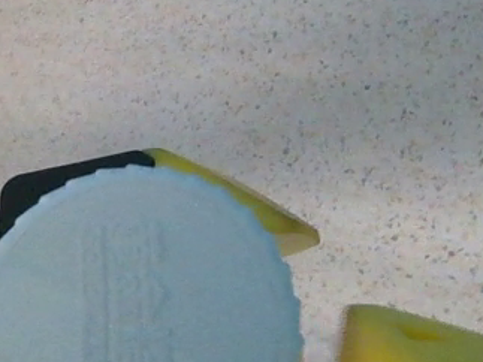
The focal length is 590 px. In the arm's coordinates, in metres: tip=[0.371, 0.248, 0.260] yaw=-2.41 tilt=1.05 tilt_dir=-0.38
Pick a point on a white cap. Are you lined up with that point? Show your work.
White cap: at (133, 343)
Going straight down, the gripper lands at: (166, 335)
Gap right in the image ~ 0.015 m (as if seen from straight overhead; perspective puts the point's pixel left of the landing spot)
Gap up in the image ~ -0.003 m
Image right, in the arm's axes = (cos(yaw), sin(yaw)) = (cos(-2.41), sin(-2.41)) = (-0.744, -0.668)
Image up, in the arm's axes = (-sin(yaw), cos(yaw)) = (0.668, -0.744)
Move = gap right * image right + gap up * image up = 0.015 * (-0.744, -0.668) + (-0.003) * (0.668, -0.744) = (-0.013, -0.008) m
Goal = tip + move = (0.371, 0.248) + (-0.013, -0.008) = (0.358, 0.240) m
Length of the move = sqrt((-0.013)**2 + (-0.008)**2) = 0.015 m
Lined up (within 0.02 m)? 0.015 < 0.02, so yes
